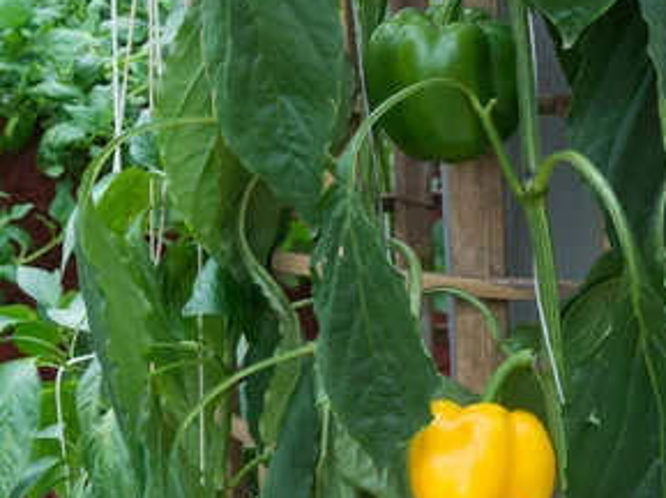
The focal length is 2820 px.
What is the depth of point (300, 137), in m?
1.449
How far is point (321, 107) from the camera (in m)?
1.452
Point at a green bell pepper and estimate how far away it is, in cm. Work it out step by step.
Position in the image: (455, 61)
Endpoints: (409, 10), (480, 155)
Size in the image = √((480 − 409)² + (155 − 10)²) = 161 px
True size ≈ 8.9 cm
Distance = focal length × true size / size in the image = 2820 × 8.9 / 161 = 155.9 cm
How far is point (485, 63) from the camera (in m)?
1.543
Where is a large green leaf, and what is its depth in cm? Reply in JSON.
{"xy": [657, 462], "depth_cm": 146.6}
